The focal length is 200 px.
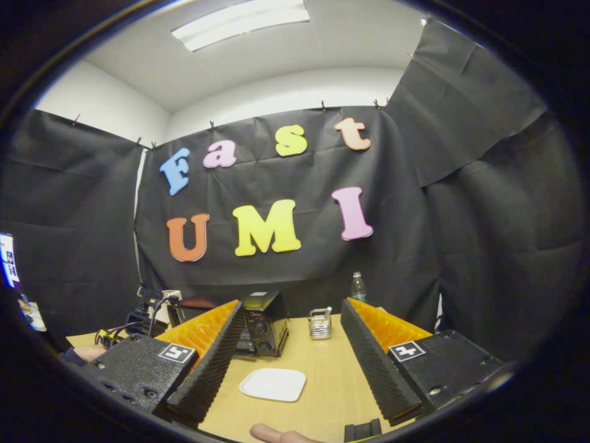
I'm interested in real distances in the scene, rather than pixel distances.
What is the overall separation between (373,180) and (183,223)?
3.711ft

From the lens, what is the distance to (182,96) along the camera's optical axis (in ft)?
6.051

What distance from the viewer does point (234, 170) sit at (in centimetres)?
114.3

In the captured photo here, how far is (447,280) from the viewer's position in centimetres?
75.2

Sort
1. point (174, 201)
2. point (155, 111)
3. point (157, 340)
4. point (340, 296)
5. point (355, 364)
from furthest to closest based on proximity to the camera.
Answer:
point (155, 111), point (174, 201), point (340, 296), point (355, 364), point (157, 340)

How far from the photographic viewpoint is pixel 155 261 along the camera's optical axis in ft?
3.251

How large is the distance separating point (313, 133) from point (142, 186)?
130.1cm

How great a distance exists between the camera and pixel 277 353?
0.446 metres

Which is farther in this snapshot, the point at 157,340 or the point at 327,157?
the point at 327,157

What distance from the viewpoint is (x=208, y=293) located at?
0.937 meters

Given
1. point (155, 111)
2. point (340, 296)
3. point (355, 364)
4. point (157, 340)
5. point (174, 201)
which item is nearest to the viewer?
point (157, 340)

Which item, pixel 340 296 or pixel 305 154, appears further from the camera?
pixel 305 154

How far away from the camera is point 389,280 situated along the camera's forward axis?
89.2cm

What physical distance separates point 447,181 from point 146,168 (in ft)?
6.456

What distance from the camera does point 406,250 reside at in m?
0.909

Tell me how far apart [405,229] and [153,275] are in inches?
59.56

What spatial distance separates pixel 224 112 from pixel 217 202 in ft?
4.692

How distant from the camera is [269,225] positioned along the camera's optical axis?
3.405 feet

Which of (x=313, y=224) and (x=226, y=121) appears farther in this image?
(x=226, y=121)

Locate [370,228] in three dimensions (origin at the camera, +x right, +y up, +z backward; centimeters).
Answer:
(38.6, -3.9, -95.8)

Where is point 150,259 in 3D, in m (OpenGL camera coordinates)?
(-0.904, -0.270, -0.990)

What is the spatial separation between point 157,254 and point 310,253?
93.2 cm

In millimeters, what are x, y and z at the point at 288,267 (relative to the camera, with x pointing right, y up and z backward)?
(-31, -262, -963)
